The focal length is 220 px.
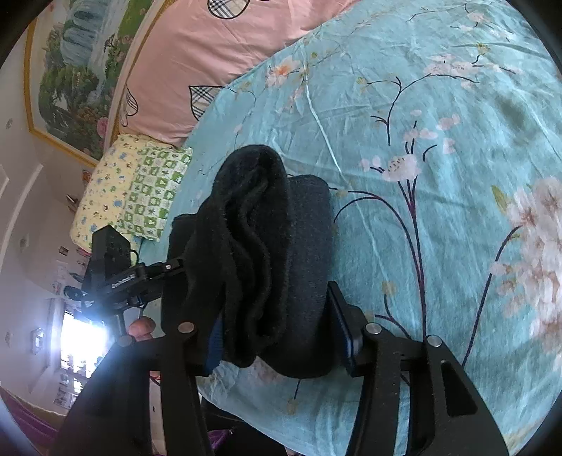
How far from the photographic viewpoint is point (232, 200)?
106mm

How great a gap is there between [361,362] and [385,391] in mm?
18

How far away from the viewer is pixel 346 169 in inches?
5.80

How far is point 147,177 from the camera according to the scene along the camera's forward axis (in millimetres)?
626

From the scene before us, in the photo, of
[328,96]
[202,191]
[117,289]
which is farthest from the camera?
[202,191]

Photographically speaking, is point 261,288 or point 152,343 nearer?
point 152,343

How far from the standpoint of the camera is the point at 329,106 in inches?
7.98

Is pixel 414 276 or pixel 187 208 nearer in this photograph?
pixel 414 276

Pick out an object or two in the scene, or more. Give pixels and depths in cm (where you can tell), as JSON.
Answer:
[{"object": "pink quilt", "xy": [210, 42]}, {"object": "pants", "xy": [252, 218], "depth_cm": 11.1}, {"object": "framed landscape painting", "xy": [70, 70]}, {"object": "bed sheet", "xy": [439, 210], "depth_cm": 8.3}]

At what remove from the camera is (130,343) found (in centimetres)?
6.2

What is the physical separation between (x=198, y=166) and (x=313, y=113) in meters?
0.407

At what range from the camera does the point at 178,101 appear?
55.0 centimetres

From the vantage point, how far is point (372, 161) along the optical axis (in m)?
0.131

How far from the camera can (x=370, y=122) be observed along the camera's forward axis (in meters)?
0.145

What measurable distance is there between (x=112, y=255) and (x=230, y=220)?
15.9 cm

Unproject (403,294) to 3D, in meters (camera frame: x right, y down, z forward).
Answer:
(0.057, 0.029, 0.085)

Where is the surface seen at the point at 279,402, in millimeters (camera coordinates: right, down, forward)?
(1, 117, 113)

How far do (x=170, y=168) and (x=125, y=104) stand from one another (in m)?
0.356
